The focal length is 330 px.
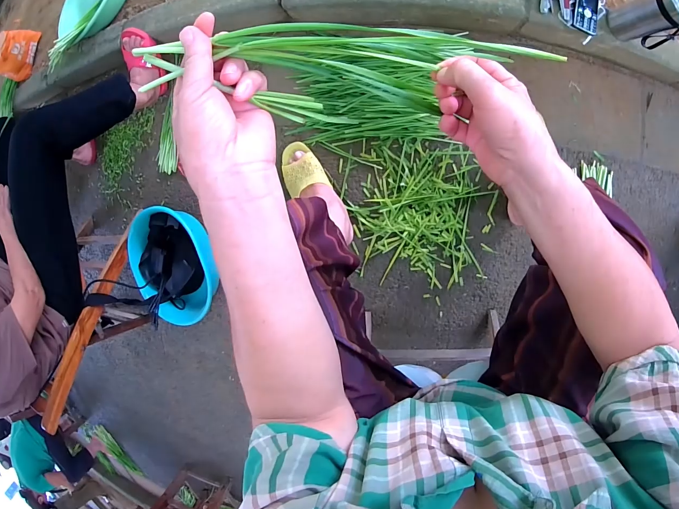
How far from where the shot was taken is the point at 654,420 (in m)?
0.125

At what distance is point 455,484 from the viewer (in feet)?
0.558

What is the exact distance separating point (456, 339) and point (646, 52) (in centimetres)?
88.2

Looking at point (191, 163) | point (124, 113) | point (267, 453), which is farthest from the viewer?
point (124, 113)

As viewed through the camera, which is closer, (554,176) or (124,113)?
(554,176)

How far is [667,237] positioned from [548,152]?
87.4cm

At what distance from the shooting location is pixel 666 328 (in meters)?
0.169

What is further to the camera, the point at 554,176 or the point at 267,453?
the point at 267,453

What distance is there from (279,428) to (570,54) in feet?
3.001

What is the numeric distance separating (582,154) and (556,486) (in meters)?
0.748

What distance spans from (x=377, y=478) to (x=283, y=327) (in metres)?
0.133

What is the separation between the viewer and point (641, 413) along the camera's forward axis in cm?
13.8

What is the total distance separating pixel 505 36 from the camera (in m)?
0.560

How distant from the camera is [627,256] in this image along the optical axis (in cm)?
18.8

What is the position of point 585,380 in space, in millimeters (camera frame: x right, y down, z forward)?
(261, 148, 269)

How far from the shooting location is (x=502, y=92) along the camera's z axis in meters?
0.196

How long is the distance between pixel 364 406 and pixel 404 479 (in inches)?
6.07

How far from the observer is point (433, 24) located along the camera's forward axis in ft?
1.944

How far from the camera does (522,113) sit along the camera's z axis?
0.641 feet

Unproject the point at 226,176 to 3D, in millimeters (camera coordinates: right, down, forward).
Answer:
(-71, -47, 194)

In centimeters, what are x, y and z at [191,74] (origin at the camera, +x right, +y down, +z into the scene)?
(-10.5, -11.5, 18.1)

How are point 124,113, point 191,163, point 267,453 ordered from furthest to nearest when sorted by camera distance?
point 124,113, point 267,453, point 191,163
